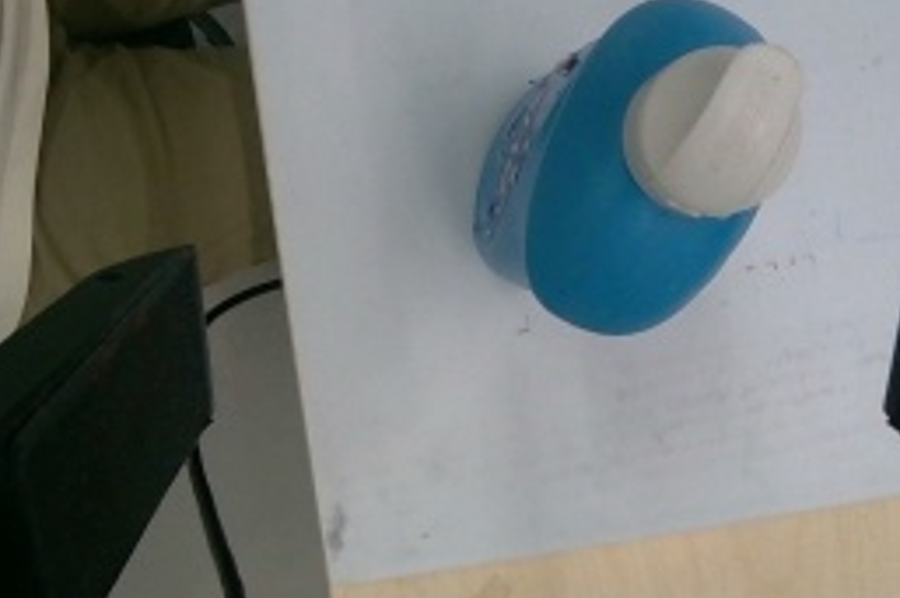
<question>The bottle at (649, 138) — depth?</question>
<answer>~0.146 meters</answer>
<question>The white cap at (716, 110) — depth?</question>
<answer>~0.138 meters</answer>
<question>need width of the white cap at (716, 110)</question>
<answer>~0.032 meters</answer>
